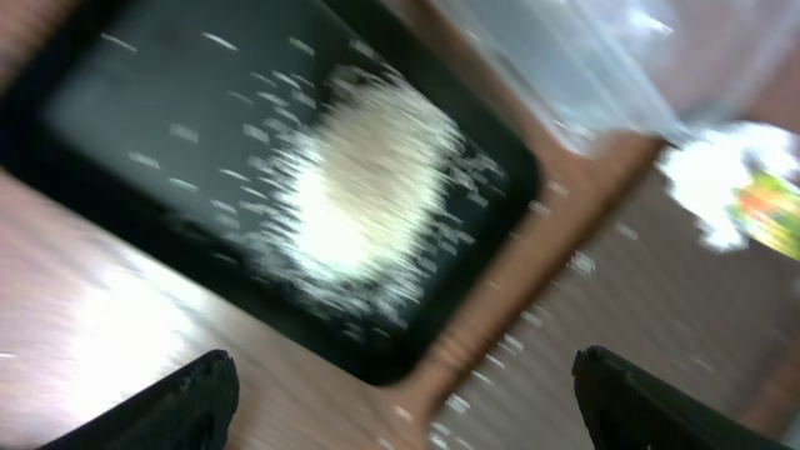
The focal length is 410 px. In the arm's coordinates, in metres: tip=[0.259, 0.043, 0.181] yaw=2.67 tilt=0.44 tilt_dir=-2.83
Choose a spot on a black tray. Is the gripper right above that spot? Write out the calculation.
Black tray: pixel (73, 135)
Going straight down, the gripper lands at: (313, 235)
Gap right in the image ≈ -0.131 m
Gap up in the image ≈ 0.062 m
Image right, in the arm's axes = (cos(yaw), sin(yaw)) = (cos(2.67), sin(2.67)) = (-0.891, 0.454)
Image up, in the arm's axes = (-sin(yaw), cos(yaw)) = (-0.454, -0.891)
Move = gap right * image right + gap up * image up = -0.131 * (-0.891, 0.454) + 0.062 * (-0.454, -0.891) = (0.089, -0.115) m
Goal = tip + move = (0.259, 0.043) + (0.089, -0.115) = (0.348, -0.072) m
Length of the move = sqrt(0.089^2 + (-0.115)^2) = 0.145 m
Lined up (within 0.02 m)? 0.145 >= 0.02, so no
